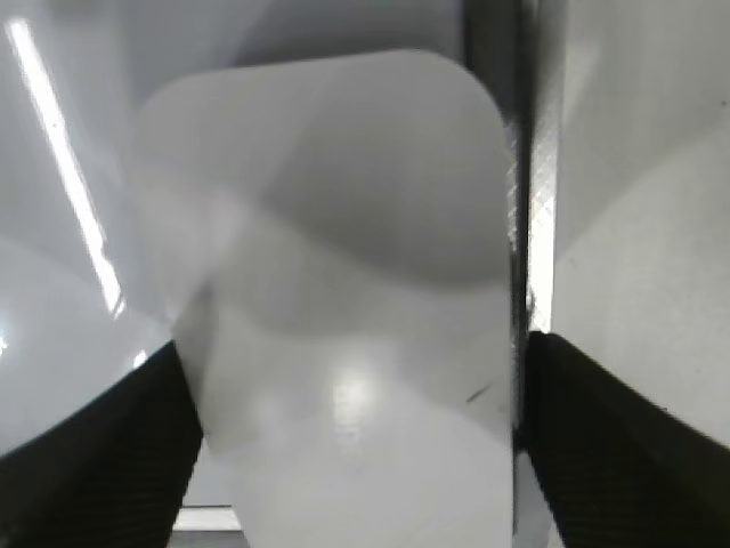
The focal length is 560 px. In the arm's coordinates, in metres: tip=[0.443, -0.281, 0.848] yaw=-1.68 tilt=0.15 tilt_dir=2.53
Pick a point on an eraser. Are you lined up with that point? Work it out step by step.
Eraser: pixel (343, 321)
Spot straight below the gripper: (362, 370)
Offset right in the picture ≈ -0.002 m
Offset up in the picture ≈ 0.026 m
Picture right, in the arm's axes = (cos(yaw), sin(yaw)) = (cos(-1.68), sin(-1.68)) = (-0.109, -0.994)
Picture up, in the arm's axes = (-sin(yaw), cos(yaw)) = (0.994, -0.109)
Move = offset right × picture right + offset up × picture up = -0.002 × (-0.109, -0.994) + 0.026 × (0.994, -0.109) = (0.026, -0.001) m
New position = tip + move = (0.443, -0.281) + (0.026, -0.001) = (0.469, -0.282) m
Distance to move = √(0.026² + (-0.001)²) = 0.026 m
Lined up (within 0.02 m)? 0.026 ≥ 0.02, so no
